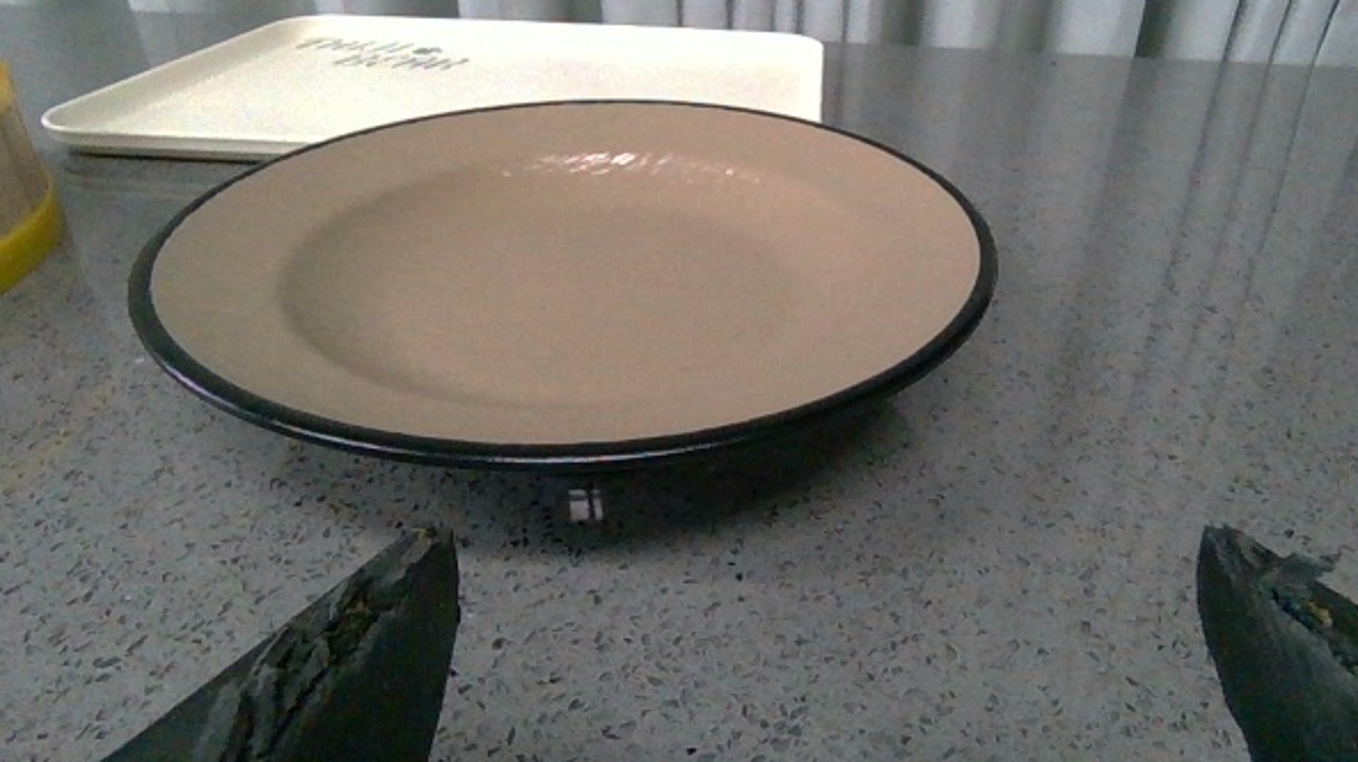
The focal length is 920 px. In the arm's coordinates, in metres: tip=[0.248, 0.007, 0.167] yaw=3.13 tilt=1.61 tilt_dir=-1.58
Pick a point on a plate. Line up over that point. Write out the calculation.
Plate: at (578, 284)
Where the gripper would land: below the image
Gap right in the image ≈ -0.058 m
Gap up in the image ≈ 0.179 m
Image right, in the arm's axes = (cos(yaw), sin(yaw)) = (cos(3.13), sin(3.13)) = (-1.000, 0.012)
Image up, in the arm's axes = (-sin(yaw), cos(yaw)) = (-0.012, -1.000)
Move = gap right × image right + gap up × image up = -0.058 × (-1.000, 0.012) + 0.179 × (-0.012, -1.000) = (0.056, -0.180) m
Goal = tip + move = (0.248, 0.007) + (0.056, -0.180) = (0.304, -0.173) m
Distance to move = √(0.056² + (-0.180)²) = 0.189 m
Already lined up (within 0.02 m)? 0.189 ≥ 0.02, so no
